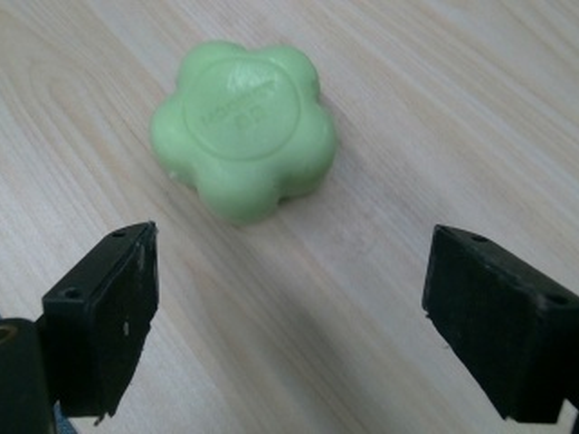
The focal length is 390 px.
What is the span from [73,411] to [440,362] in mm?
129

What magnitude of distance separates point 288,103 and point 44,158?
107 millimetres

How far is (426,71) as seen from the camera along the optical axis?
7.05 inches

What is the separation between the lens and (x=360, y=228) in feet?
0.527

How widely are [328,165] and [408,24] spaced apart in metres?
0.095

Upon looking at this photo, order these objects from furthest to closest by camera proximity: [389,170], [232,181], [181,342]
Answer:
[389,170]
[181,342]
[232,181]

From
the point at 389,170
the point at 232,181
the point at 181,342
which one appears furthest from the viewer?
the point at 389,170

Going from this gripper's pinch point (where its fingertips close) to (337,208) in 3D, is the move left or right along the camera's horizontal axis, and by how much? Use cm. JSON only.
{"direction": "right", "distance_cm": 2.1}

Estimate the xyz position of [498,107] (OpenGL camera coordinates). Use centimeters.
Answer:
(8.9, 4.7, -17.8)

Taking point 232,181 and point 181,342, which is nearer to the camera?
point 232,181

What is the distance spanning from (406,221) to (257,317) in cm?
7.0

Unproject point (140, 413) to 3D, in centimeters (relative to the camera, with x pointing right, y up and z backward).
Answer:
(-5.5, -7.2, -13.9)

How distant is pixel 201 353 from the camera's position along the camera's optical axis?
14.5cm

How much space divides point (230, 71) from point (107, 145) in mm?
66

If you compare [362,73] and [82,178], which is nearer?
[82,178]

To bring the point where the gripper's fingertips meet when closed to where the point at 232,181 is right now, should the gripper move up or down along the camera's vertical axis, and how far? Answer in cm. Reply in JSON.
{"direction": "up", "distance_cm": 1.8}

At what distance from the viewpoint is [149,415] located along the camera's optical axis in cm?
13.9

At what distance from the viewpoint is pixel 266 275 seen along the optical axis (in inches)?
6.04

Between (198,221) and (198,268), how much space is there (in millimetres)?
19

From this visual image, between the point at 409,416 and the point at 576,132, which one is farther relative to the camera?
the point at 576,132

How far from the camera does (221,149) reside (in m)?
0.126

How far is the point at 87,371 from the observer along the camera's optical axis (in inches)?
2.47

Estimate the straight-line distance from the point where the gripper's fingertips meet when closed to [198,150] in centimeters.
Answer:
4.2

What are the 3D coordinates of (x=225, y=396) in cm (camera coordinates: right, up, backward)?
(-2.4, -6.6, -14.2)

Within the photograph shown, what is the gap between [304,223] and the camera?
159mm

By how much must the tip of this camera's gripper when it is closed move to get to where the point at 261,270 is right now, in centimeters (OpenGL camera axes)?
(-0.9, -1.4, -4.1)

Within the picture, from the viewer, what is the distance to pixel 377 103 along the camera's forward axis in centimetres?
17.4
